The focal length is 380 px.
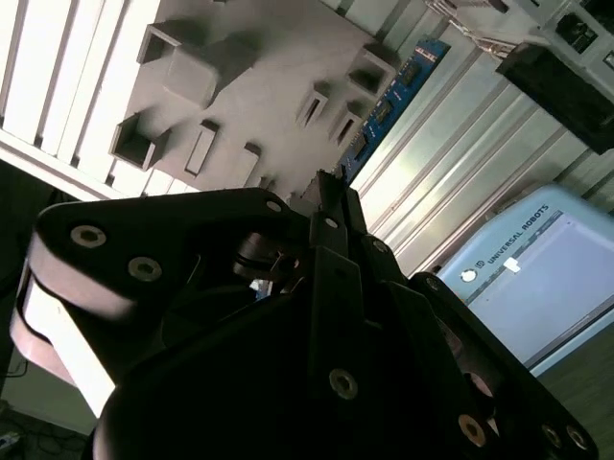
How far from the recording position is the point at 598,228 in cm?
38.3

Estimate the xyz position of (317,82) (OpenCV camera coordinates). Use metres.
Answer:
(0.010, -0.133, 0.349)

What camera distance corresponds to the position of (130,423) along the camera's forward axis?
0.172 feet

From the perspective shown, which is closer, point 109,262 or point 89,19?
point 109,262

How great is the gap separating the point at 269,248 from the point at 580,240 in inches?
16.07

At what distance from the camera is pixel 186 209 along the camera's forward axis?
9.7cm

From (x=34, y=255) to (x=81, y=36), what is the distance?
0.360 meters

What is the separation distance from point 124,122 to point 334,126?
7.70 inches

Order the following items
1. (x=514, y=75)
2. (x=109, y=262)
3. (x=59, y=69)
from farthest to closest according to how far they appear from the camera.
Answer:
(x=59, y=69)
(x=514, y=75)
(x=109, y=262)

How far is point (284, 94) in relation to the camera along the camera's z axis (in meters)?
0.355

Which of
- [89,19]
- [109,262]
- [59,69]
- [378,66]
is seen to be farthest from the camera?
[59,69]

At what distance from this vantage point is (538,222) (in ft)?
1.226

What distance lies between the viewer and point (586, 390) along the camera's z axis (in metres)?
1.918

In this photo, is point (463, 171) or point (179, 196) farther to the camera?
point (463, 171)

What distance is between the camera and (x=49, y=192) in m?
1.321

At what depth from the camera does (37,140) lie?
0.401 m

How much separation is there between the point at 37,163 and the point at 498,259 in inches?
20.04

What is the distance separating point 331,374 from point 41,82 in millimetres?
432

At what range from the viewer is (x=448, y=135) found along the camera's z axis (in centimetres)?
37.3

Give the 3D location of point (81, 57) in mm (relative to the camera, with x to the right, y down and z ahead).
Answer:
(-211, -160, 353)

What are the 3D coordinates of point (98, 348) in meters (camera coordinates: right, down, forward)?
(-0.038, 0.022, 0.068)

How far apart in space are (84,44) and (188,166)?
14.2 cm
